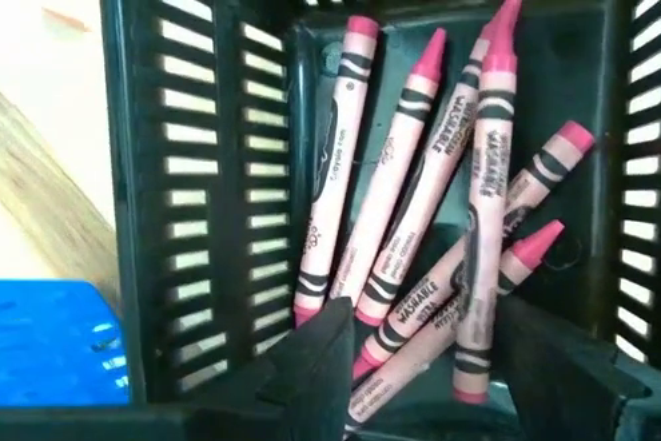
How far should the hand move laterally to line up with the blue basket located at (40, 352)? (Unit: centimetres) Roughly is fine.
left: 11

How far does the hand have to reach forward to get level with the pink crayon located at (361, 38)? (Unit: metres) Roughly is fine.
0.03

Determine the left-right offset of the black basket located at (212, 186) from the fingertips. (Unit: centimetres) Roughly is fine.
left: 5

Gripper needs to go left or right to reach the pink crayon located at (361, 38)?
left

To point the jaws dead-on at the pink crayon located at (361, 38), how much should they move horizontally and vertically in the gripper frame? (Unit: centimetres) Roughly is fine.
left: 2 / up: 7

